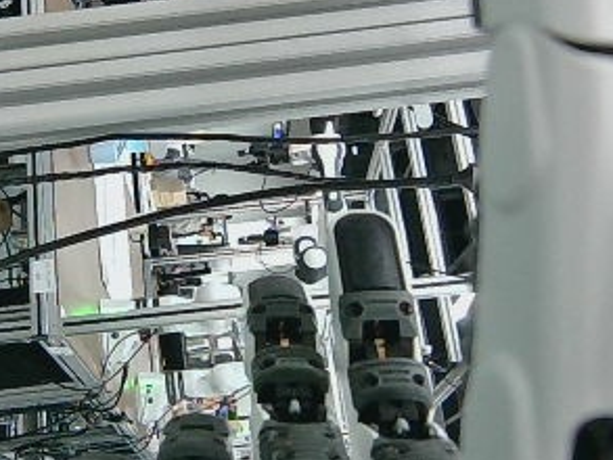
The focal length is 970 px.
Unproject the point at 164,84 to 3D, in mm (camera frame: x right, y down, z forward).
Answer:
(-66, -67, 444)

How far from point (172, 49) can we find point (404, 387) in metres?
0.269

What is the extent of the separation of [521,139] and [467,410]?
0.022 m

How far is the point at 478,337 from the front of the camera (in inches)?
3.04

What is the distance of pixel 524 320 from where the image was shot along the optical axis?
72mm

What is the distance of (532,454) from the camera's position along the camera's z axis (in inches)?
2.76

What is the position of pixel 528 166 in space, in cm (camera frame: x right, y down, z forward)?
(1.6, -0.5, 7.2)

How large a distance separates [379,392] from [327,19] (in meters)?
0.272

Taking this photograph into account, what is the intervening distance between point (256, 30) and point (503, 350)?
15.53 inches

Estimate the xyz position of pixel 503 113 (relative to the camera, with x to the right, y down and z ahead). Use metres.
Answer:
(0.015, -0.009, 0.075)

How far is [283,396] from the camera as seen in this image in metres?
0.222

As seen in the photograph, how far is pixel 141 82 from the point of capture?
0.441 meters

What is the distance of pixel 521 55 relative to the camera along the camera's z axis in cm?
7.5

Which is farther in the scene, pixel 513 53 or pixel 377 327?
pixel 377 327

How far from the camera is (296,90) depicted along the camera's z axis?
449mm

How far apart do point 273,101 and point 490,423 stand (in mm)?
385

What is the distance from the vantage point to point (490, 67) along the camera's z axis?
0.078 m

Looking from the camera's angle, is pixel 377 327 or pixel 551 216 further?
pixel 377 327

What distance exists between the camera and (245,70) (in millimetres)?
448

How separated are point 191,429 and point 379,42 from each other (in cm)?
29.2
